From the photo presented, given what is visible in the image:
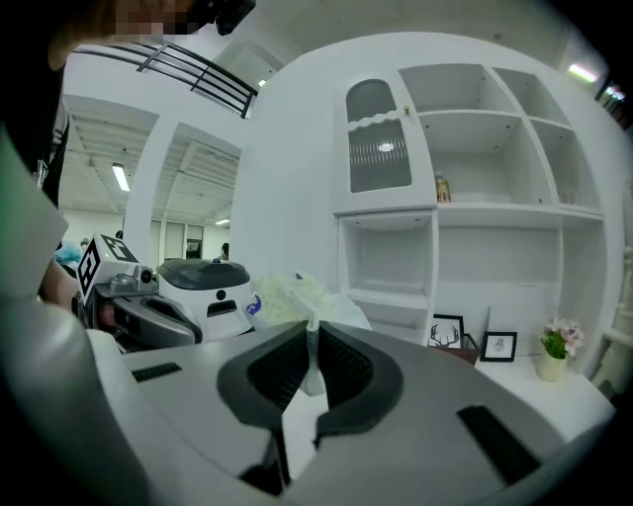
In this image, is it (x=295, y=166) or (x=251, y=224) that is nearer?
(x=295, y=166)

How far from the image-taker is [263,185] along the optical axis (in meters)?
1.144

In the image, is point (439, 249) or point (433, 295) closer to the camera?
point (433, 295)

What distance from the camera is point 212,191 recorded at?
2876 millimetres

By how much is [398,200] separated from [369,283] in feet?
1.282

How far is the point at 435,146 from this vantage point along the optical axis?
0.429 meters

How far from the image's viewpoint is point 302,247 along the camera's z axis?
0.874m

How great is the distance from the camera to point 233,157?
1.611 meters

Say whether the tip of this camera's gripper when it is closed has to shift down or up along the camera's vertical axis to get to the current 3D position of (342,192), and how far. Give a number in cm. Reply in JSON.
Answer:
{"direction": "up", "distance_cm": 23.9}

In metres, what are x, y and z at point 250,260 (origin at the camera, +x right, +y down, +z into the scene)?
(-0.561, 0.080, 1.190)

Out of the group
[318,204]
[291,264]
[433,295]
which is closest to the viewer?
[433,295]

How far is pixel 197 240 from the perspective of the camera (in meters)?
4.986

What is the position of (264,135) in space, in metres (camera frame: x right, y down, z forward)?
(-0.525, -1.143, 1.220)

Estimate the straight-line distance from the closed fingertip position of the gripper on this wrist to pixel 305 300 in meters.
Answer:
0.019

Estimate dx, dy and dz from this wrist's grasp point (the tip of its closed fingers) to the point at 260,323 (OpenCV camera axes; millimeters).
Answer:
(-49, 19, 27)

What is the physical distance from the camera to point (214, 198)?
325.1cm

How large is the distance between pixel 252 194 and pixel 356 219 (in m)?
1.130

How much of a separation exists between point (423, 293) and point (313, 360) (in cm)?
49.9

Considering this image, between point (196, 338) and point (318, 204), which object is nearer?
point (196, 338)

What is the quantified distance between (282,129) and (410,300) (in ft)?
4.861

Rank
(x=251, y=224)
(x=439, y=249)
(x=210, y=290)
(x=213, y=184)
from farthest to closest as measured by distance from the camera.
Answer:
(x=213, y=184) > (x=251, y=224) > (x=210, y=290) > (x=439, y=249)

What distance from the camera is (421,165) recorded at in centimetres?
32.0

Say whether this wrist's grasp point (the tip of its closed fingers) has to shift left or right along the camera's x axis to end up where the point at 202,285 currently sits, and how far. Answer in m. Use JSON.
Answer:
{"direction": "left", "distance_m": 0.540}

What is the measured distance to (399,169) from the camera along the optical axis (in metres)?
0.358

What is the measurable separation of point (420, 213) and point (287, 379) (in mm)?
433

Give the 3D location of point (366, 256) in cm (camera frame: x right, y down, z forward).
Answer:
(21.9, 2.5, 65.0)

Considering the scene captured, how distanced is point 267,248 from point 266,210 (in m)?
0.293
